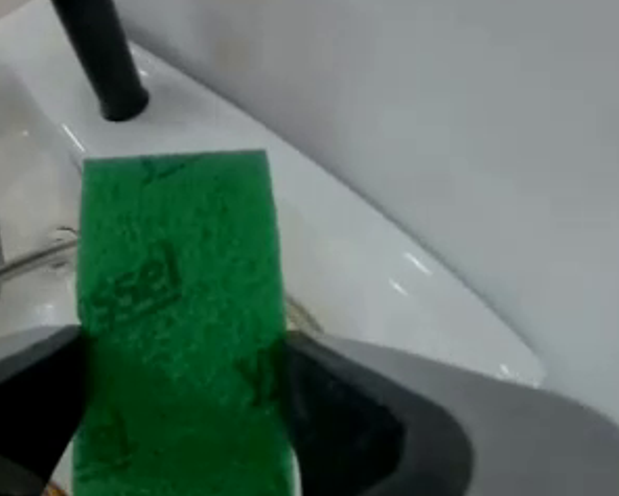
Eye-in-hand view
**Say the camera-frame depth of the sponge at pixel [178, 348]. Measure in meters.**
0.088 meters

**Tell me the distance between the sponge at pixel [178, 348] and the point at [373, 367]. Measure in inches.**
2.1 inches

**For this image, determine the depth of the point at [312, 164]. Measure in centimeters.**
20.9 centimeters

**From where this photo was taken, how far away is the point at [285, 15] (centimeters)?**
15.1 centimeters

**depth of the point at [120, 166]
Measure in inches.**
3.4 inches

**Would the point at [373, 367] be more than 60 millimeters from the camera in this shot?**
yes

